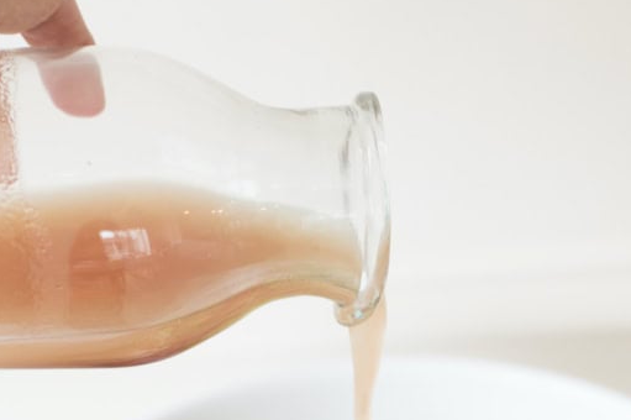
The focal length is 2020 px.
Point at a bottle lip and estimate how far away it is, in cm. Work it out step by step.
Location: (367, 204)
Edge pixels: (367, 93), (367, 318)
Apparent size = 318 − 93 = 225 px
Physical size ≈ 5.0 cm
Distance = focal length × physical size / apparent size = 2020 × 5.0 / 225 = 44.9 cm
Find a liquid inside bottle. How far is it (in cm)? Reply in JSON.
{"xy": [129, 271], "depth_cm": 43.9}
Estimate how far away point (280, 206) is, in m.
0.45
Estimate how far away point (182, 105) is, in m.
0.45
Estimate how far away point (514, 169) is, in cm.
65.2
